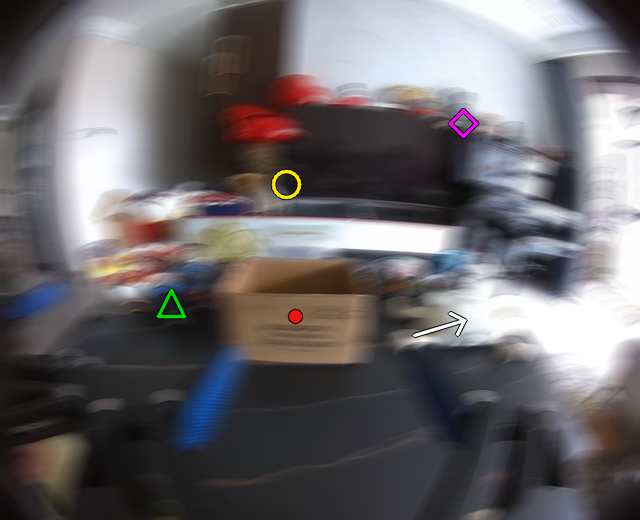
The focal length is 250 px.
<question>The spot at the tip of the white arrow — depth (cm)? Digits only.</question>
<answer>44.1</answer>
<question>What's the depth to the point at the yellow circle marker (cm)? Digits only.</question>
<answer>169.8</answer>
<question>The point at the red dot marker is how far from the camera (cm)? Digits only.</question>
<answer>38.1</answer>
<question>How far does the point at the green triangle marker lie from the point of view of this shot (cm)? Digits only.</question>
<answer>46.9</answer>
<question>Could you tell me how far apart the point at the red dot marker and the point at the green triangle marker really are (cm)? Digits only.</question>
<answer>30.8</answer>
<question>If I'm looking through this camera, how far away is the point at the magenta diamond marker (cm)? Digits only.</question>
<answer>140.3</answer>
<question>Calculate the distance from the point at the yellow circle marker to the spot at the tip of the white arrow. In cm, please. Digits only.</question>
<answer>157.0</answer>
